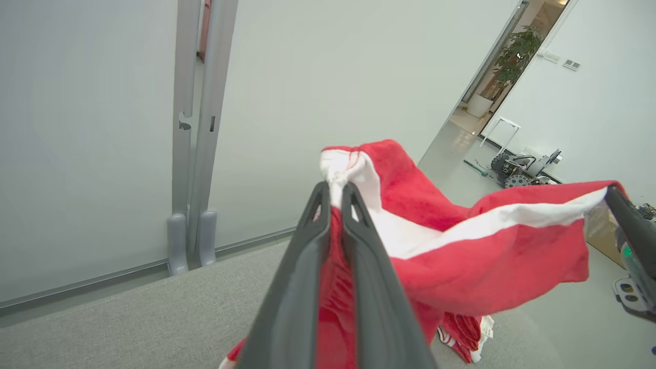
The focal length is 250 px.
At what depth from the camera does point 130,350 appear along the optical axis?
0.886 feet

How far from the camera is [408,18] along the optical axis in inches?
24.95

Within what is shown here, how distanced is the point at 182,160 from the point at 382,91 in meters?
0.564

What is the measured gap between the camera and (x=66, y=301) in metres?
0.513

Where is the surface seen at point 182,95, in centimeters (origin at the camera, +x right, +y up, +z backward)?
(-26.3, 14.7, -44.9)

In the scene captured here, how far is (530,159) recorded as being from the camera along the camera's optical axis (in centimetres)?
219.3

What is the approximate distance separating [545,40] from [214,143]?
3888 millimetres

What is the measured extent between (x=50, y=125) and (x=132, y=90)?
127 millimetres

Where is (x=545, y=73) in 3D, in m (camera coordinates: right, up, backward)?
(2.584, 1.212, -2.857)

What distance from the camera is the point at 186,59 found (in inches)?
16.56

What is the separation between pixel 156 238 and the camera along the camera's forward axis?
60.1cm

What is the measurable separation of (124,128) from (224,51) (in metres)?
0.220

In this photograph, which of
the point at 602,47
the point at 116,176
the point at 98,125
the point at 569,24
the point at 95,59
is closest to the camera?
the point at 95,59

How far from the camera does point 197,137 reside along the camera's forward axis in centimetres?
50.9

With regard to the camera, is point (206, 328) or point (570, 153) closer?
point (206, 328)

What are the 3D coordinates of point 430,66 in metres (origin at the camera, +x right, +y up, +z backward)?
(0.335, 0.354, -0.805)

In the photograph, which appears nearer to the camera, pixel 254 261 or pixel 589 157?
pixel 254 261

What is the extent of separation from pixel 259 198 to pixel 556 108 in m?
3.588

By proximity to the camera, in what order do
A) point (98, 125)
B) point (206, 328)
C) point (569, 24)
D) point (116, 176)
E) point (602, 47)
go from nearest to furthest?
1. point (206, 328)
2. point (98, 125)
3. point (116, 176)
4. point (602, 47)
5. point (569, 24)

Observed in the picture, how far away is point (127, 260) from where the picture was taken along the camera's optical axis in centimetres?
58.9

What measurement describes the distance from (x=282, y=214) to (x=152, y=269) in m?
0.381

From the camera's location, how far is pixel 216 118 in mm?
504
